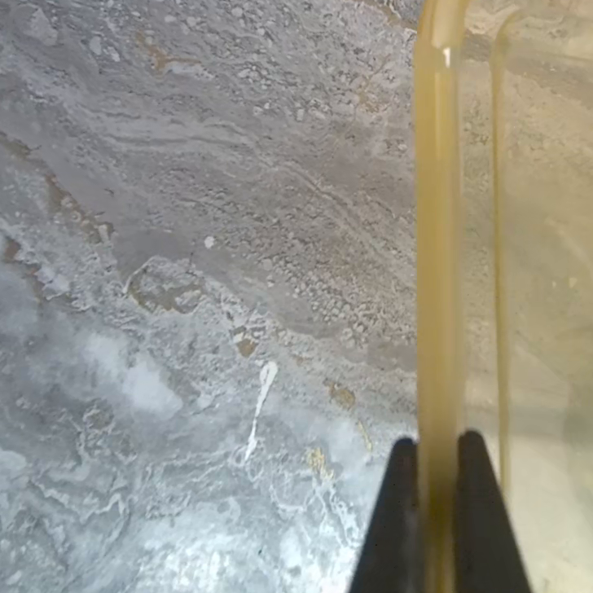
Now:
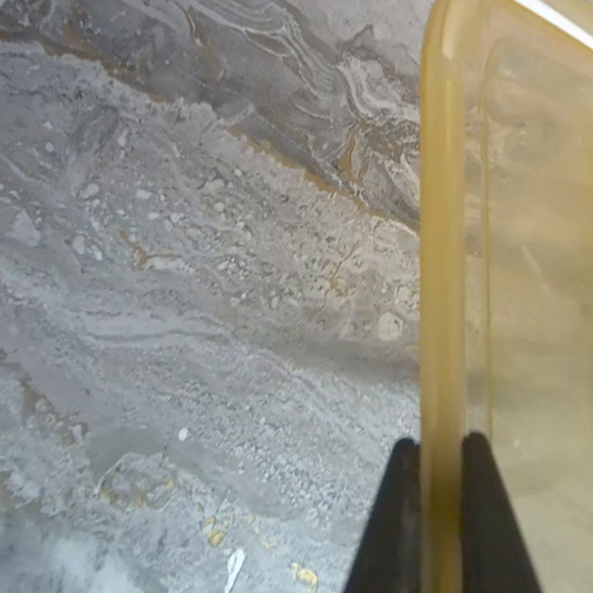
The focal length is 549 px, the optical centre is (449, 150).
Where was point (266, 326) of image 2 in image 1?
[292, 138]
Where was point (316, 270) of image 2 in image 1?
[344, 82]
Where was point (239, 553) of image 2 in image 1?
[271, 365]
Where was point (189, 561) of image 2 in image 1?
[220, 368]
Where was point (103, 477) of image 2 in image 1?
[130, 278]
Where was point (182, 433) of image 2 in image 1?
[208, 241]
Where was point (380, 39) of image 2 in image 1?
out of view
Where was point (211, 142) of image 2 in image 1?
out of view
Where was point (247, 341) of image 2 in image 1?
[272, 152]
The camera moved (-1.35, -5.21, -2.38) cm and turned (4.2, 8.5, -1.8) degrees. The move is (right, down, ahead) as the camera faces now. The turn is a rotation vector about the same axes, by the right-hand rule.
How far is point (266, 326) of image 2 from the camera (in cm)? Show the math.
Match in image 1: (292, 138)
Lens distortion: small, but non-square pixels can throw off triangulation
Depth: about 19.8 cm
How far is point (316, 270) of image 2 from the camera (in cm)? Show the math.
Match in image 1: (344, 82)
Lens distortion: small, but non-square pixels can throw off triangulation
Depth: about 20.7 cm
